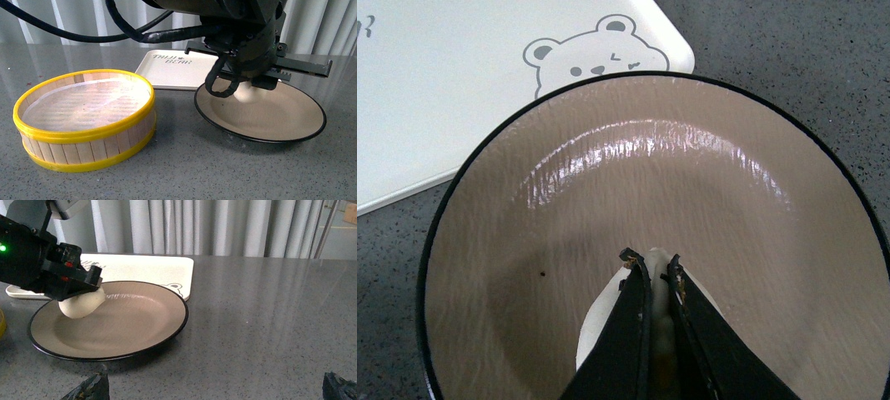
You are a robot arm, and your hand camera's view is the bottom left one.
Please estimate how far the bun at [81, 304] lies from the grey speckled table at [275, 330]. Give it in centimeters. roughly 30.6 cm
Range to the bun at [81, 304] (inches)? That's 13.8 in.
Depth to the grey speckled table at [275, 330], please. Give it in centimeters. Maybe 44.4 cm.
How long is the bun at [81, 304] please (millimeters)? About 59 mm.
